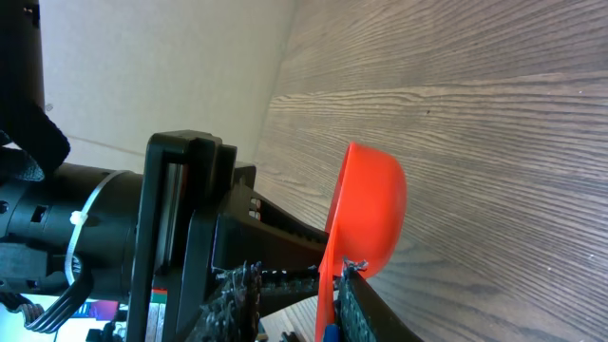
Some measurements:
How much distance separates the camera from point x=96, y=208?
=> about 11.3 cm
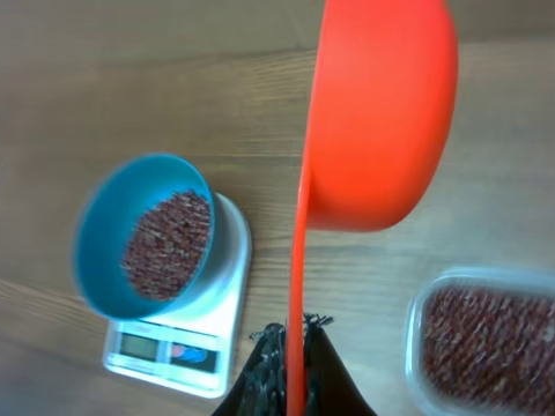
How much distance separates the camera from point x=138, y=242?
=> about 43.9 cm
